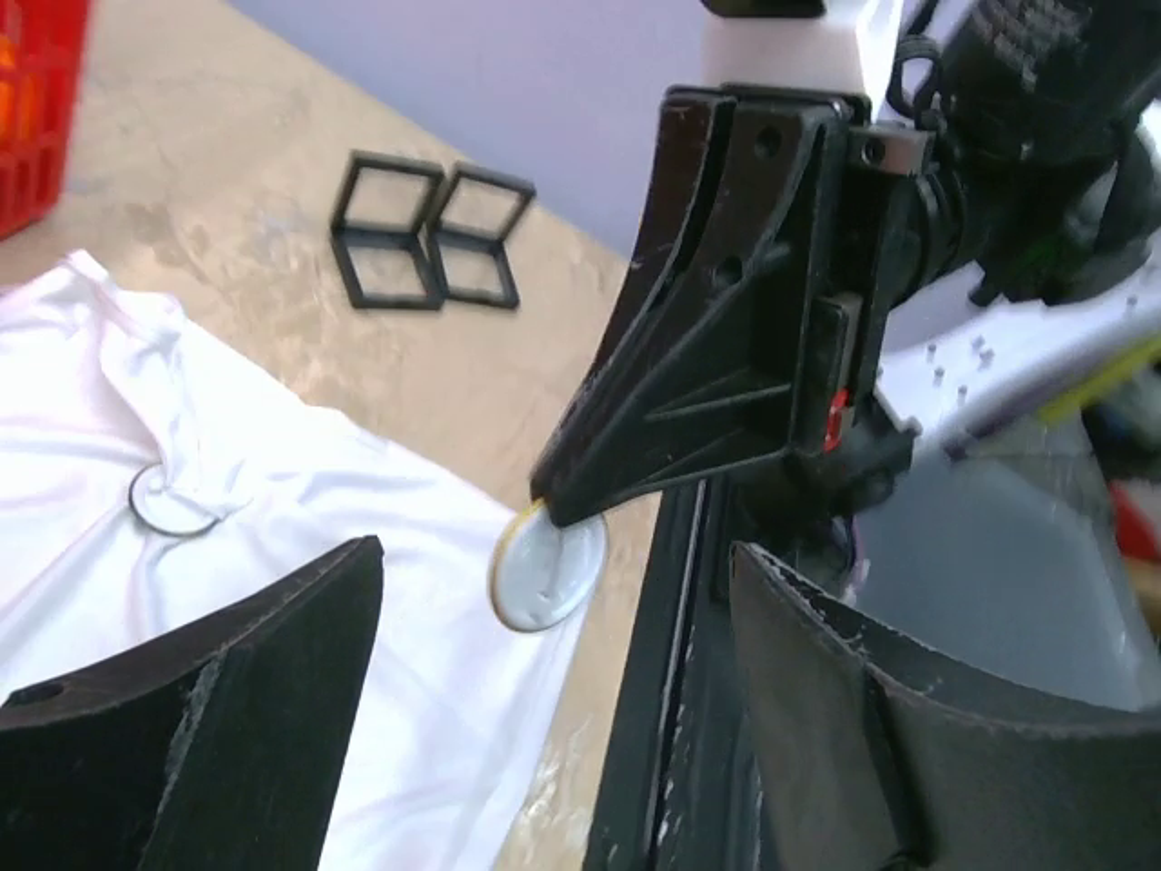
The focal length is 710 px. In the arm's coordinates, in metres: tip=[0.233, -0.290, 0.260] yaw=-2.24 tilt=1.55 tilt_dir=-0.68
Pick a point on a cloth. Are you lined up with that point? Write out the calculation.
Cloth: at (115, 385)
Spot straight below the gripper: (323, 816)
Error right in the picture ≈ -0.150 m
Error up in the picture ≈ 0.176 m
Picture right, in the arm's axes = (cos(yaw), sin(yaw)) = (cos(-2.24), sin(-2.24)) = (-0.620, -0.784)
Picture up, in the arm's axes = (-sin(yaw), cos(yaw)) = (0.784, -0.620)
Move = error right × picture right + error up × picture up = -0.150 × (-0.620, -0.784) + 0.176 × (0.784, -0.620) = (0.231, 0.008) m
Target = tip + move = (0.233, -0.290) + (0.231, 0.008) = (0.464, -0.282) m
Distance to move = √(0.231² + 0.008²) = 0.231 m
Lined up (within 0.02 m)? 0.231 ≥ 0.02, so no
